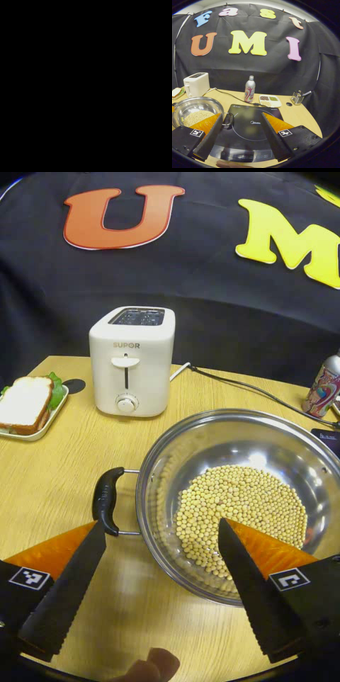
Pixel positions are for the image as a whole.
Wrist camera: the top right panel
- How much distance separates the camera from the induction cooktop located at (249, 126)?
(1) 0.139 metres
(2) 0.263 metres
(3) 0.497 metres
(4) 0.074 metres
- 2
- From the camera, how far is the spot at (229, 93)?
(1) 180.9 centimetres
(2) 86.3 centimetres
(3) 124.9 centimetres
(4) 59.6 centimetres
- 4
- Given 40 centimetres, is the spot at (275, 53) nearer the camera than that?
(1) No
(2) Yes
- 1
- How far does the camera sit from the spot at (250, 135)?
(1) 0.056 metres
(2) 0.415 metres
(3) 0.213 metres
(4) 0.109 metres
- 3
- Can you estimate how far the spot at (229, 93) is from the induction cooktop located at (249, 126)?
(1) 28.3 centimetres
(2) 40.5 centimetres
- 2
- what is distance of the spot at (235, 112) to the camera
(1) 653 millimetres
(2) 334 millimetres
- 2
